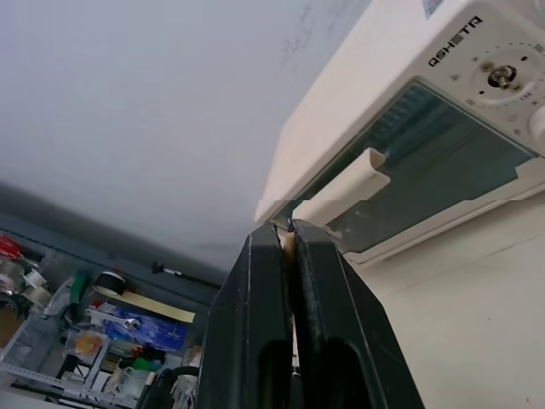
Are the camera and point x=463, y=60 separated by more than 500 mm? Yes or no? no
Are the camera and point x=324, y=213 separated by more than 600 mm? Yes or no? no
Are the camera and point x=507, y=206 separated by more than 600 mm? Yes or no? no
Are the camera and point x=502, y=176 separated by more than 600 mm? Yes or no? no
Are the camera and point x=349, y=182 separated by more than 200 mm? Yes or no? yes
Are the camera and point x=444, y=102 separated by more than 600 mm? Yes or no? no
